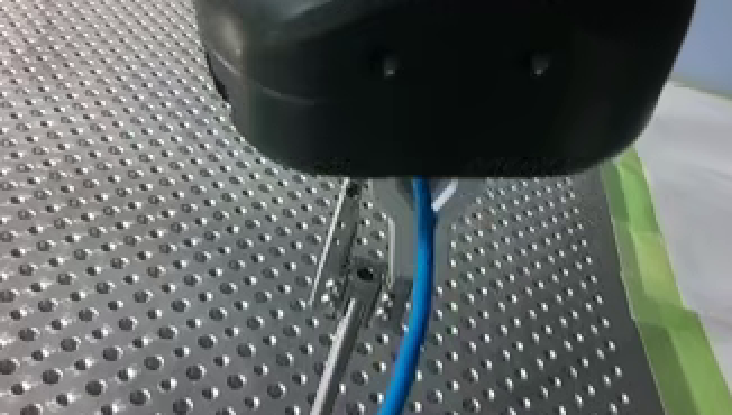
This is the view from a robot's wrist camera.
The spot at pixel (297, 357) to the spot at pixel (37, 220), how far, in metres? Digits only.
0.169

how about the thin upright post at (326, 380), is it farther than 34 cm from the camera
nope

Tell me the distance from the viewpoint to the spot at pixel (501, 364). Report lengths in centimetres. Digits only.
38.2

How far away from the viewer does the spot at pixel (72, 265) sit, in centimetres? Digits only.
36.6

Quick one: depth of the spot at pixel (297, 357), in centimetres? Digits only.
35.1

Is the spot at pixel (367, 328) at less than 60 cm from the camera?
yep

